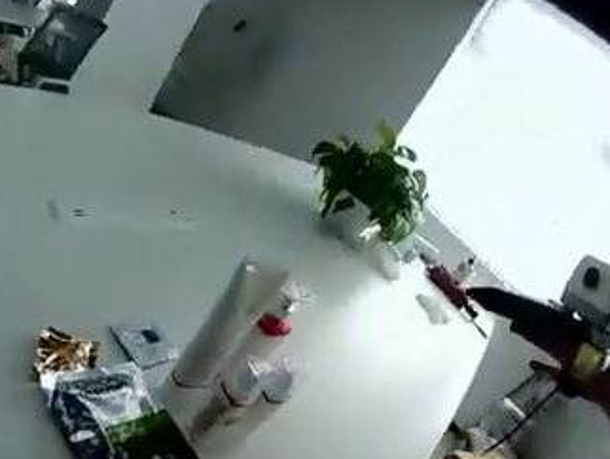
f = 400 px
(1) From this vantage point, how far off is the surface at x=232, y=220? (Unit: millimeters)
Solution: 836 millimeters
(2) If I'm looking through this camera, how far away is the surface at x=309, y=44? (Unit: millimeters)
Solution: 2971 millimeters
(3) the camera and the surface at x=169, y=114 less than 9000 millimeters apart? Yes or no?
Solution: Yes
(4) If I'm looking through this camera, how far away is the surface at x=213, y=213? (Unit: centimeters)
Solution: 81 centimeters
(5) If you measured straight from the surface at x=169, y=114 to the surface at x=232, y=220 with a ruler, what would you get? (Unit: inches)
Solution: 130 inches
